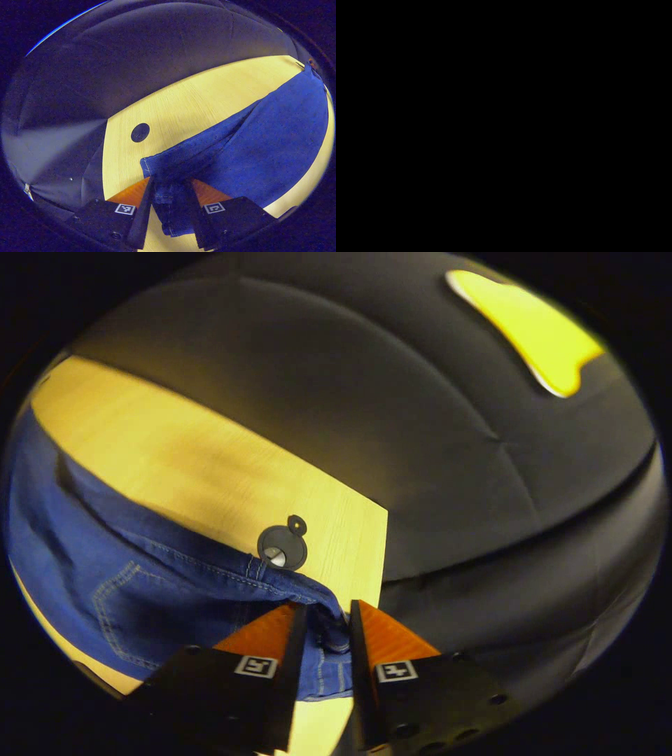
What's the depth to the spot at column 370, row 370?
(a) 16.5 cm (b) 7.6 cm
(a)
whats closer to the camera the spot at column 481, row 400 or the jeans @ column 161, row 587
(a) the jeans @ column 161, row 587 (b) the spot at column 481, row 400
(a)
Measured from the camera, is the spot at column 274, row 344 farther than the spot at column 209, row 581?
(a) No (b) Yes
(b)
What's the depth of the spot at column 233, row 607 in this frame?
(a) 46.8 cm (b) 13.6 cm (c) 25.2 cm (d) 87.0 cm
(b)
Can you tell how far the spot at column 439, row 354 is from the camera?
(a) 6.0 cm (b) 13.3 cm
(b)
How far into the scene is the spot at column 344, row 344, counting from the camera?
(a) 14.6 cm (b) 6.1 cm (c) 9.5 cm
(a)
